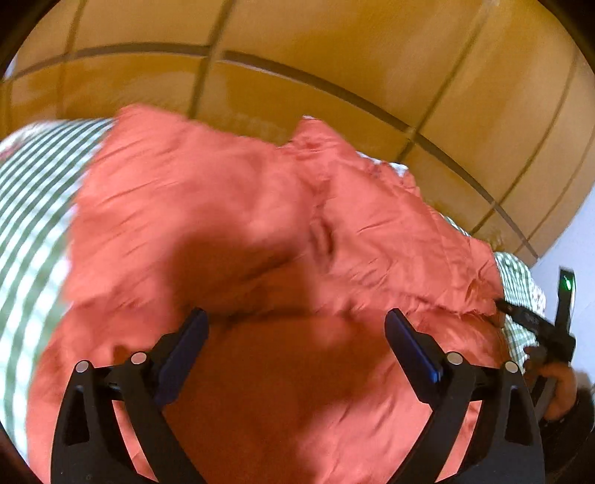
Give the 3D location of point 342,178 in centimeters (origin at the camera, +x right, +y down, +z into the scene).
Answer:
(4.9, -8.1, 24.1)

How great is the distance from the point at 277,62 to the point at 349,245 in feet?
1.071

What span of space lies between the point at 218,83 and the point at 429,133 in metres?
0.414

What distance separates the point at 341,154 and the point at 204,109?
27.4cm

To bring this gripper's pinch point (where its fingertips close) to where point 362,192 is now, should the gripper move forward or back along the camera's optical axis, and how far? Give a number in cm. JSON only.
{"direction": "forward", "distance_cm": 10.5}

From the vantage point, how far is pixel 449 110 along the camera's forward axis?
0.313 m

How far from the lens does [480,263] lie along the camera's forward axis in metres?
0.278

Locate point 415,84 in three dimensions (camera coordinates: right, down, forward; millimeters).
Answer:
(212, -302, 288)

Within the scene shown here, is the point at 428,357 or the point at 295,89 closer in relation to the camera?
the point at 428,357

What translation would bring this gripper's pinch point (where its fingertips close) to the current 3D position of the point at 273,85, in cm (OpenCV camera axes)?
(-4.0, -31.8, 18.1)

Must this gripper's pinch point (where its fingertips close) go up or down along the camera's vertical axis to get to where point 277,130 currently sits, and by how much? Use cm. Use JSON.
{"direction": "up", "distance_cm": 25.9}

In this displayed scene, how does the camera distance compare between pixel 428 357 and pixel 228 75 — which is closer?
pixel 428 357

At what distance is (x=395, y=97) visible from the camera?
12.48 inches

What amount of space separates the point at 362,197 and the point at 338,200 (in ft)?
0.096

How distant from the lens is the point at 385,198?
0.786ft

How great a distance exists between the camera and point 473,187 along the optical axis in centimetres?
45.2

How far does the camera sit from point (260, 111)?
0.348m

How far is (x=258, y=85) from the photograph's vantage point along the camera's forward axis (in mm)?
311

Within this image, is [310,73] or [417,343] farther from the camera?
[310,73]

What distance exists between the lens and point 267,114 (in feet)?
1.164

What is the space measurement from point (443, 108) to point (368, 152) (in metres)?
0.193

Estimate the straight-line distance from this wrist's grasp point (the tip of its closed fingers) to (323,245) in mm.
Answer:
80

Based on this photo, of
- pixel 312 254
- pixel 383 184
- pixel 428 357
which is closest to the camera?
pixel 428 357

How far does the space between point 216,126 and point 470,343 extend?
516 mm

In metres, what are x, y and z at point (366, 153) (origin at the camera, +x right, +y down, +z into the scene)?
(0.138, -0.196, 0.412)

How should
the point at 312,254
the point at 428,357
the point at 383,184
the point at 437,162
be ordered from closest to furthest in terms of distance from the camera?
1. the point at 428,357
2. the point at 312,254
3. the point at 383,184
4. the point at 437,162

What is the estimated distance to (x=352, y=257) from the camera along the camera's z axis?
0.188m
